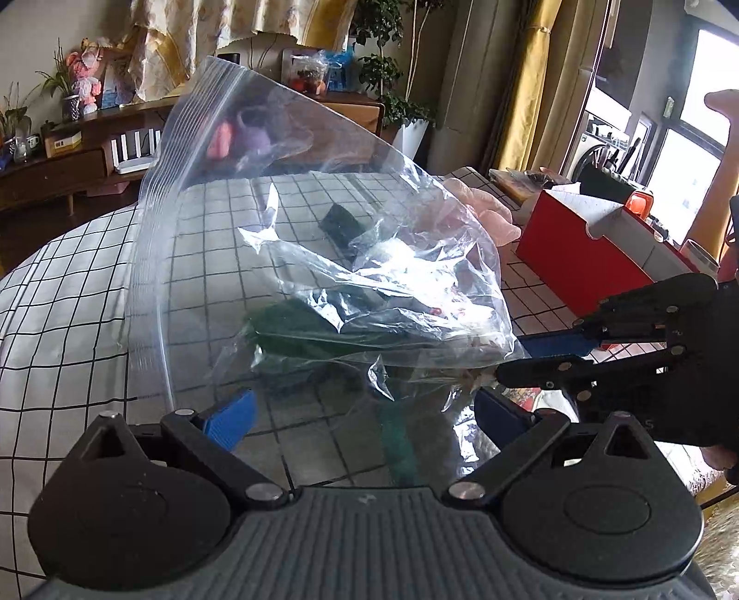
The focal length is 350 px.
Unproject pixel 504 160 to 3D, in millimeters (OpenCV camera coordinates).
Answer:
(697, -736, 1533)

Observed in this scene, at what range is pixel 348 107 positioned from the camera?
1.401 metres

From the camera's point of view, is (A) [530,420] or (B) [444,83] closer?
(A) [530,420]

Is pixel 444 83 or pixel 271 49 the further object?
pixel 444 83

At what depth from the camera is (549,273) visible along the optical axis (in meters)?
0.411

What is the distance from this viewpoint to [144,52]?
3.192ft

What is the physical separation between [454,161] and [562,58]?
86.6 cm

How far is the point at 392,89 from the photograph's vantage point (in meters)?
1.546

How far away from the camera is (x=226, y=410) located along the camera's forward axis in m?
0.109

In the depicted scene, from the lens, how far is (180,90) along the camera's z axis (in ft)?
4.034

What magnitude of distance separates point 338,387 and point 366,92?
179.2 centimetres

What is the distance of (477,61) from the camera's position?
1.349m

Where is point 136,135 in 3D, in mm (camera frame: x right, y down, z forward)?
(-1086, -809, 1224)

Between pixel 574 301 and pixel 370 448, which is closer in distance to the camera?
pixel 370 448

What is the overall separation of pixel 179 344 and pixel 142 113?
1572mm

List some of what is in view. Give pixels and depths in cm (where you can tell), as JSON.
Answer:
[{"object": "zip bag", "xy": [323, 230]}, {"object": "red box", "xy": [577, 258], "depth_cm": 36.5}]

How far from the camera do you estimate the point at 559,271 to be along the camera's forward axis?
0.394 metres

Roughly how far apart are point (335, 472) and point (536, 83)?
182.7 cm
